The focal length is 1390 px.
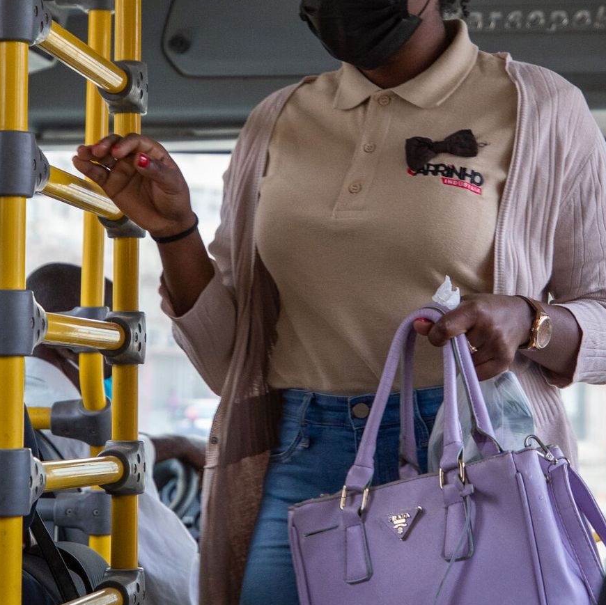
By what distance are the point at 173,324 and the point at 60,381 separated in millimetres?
2084

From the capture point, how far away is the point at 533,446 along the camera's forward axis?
1.74 metres

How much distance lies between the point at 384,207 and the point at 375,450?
326 mm

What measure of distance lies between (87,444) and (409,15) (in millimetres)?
1772

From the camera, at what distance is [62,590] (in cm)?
232

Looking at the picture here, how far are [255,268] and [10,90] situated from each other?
45 cm

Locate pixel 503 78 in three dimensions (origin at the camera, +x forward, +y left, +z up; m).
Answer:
(2.01, -0.29, 0.33)

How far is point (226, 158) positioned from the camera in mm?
4609

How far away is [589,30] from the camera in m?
3.98

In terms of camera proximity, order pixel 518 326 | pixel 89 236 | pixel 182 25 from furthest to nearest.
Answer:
pixel 182 25 → pixel 89 236 → pixel 518 326

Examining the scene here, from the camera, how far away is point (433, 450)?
5.73ft

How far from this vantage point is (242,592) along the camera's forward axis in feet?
6.28

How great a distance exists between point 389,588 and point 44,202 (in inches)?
130

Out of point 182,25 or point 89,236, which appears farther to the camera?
point 182,25

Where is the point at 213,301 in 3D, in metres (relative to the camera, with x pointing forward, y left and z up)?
(1.99, 0.13, 0.00)

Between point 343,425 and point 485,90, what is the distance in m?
0.53

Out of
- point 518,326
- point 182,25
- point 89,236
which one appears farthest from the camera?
point 182,25

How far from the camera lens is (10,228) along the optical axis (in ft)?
6.74

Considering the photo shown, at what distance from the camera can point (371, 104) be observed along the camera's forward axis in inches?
78.6

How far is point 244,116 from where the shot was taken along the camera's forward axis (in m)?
4.21

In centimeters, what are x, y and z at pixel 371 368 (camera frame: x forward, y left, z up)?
(187, -9, -9)

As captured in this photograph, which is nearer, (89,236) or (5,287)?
(5,287)
